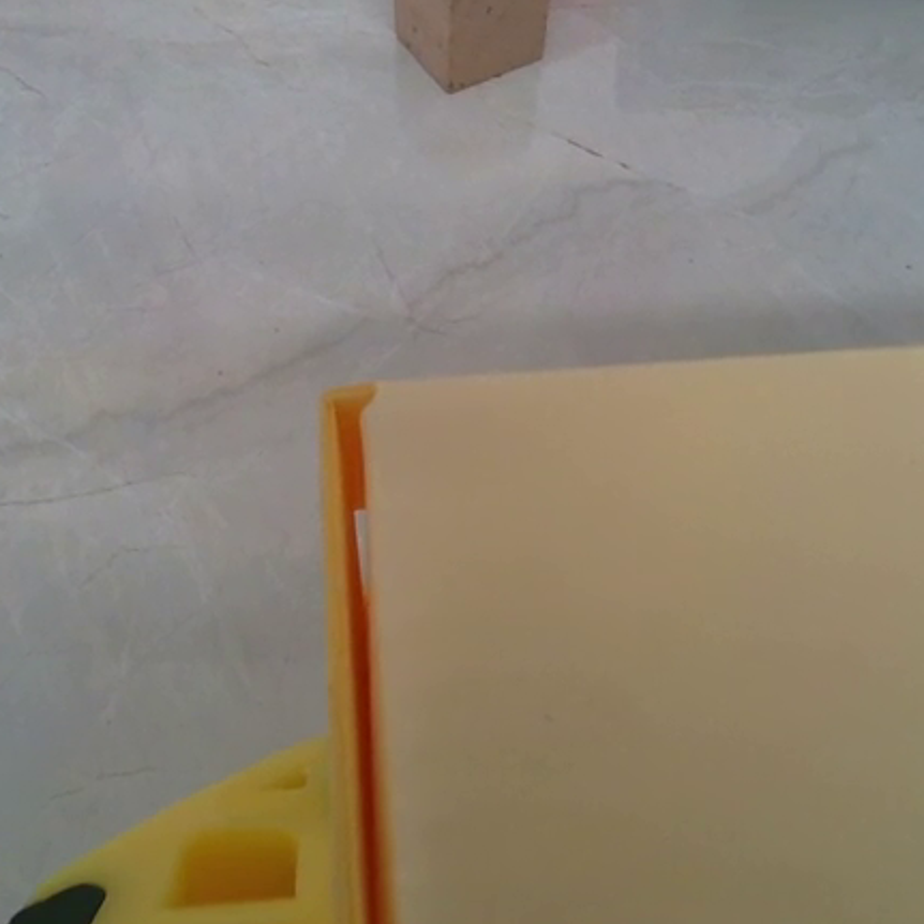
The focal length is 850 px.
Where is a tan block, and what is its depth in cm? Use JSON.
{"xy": [468, 11], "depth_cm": 20.2}
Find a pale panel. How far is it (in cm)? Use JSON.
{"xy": [719, 665], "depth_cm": 4.6}
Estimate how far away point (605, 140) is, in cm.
21.1
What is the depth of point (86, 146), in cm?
21.8
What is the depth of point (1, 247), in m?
0.202
